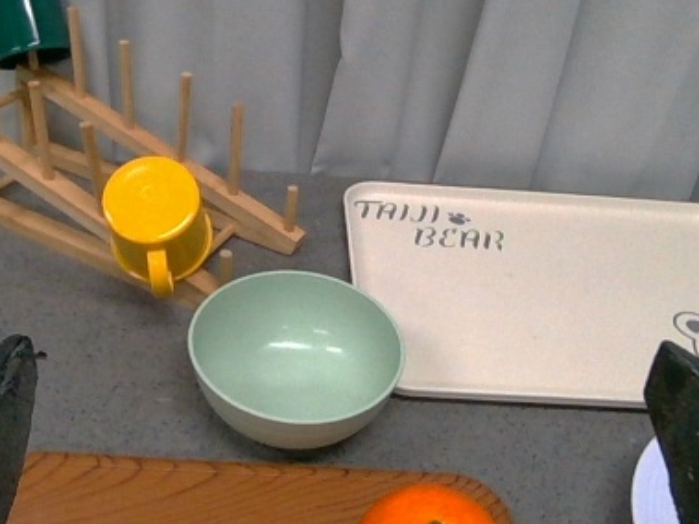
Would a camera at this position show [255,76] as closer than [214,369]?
No

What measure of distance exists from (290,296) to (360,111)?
0.269 meters

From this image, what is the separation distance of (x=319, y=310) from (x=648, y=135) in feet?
1.374

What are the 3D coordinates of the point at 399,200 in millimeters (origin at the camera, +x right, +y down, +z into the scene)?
(48, -62, 740)

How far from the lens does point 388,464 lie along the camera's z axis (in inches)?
18.55

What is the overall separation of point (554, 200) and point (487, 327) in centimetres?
22.8

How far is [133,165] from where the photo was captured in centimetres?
49.7

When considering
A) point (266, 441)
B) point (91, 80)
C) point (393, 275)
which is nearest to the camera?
point (266, 441)

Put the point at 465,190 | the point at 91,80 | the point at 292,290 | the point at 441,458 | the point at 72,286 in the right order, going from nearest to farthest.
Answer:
the point at 441,458 < the point at 292,290 < the point at 72,286 < the point at 91,80 < the point at 465,190

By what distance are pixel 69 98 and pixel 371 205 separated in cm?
30.3

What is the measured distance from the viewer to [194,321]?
18.34 inches

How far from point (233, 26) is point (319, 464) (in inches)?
15.79

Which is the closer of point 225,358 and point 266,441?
point 266,441

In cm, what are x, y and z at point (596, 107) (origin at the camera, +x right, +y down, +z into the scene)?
(23.8, -15.0, 73.8)

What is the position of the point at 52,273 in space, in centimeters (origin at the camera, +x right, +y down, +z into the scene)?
(-24.2, 1.0, 57.8)

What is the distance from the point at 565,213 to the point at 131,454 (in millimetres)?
498

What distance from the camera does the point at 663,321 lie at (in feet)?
2.062

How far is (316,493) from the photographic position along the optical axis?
43.1cm

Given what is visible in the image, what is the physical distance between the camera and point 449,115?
74.3cm

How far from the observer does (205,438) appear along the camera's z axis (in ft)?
1.528

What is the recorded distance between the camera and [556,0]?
66.4cm

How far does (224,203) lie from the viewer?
0.638 m

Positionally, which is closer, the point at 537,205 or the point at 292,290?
the point at 292,290
